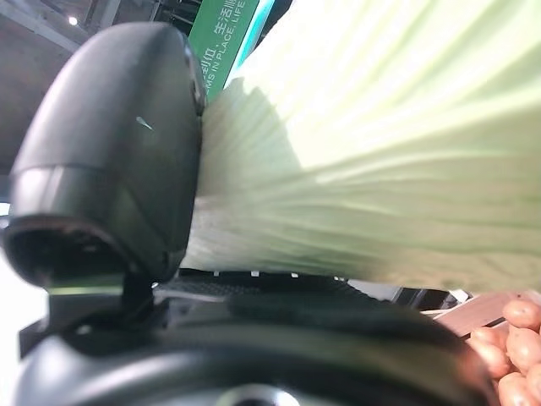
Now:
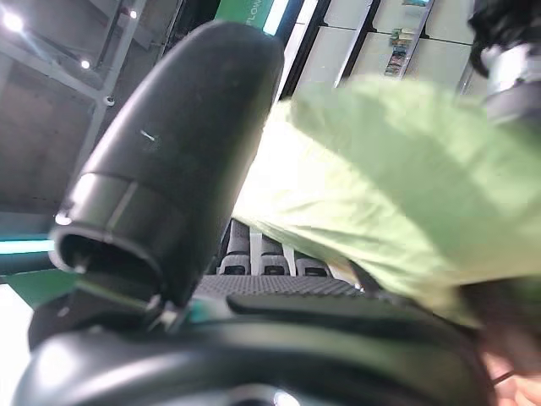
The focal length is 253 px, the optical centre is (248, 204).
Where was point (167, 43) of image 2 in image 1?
[162, 1]
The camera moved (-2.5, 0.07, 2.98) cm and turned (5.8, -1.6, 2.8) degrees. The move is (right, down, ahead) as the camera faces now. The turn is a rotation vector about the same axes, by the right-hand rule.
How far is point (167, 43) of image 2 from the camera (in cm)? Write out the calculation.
Match in image 1: (162, 1)
Lens distortion: small
Without the rotation = (162, 1) rotated by (-5.8, 1.6, -2.8) degrees = (167, 45)
Parallax in y = 45 - 43 = 2 px, too small to triangulate
Depth ~ 345.8 cm
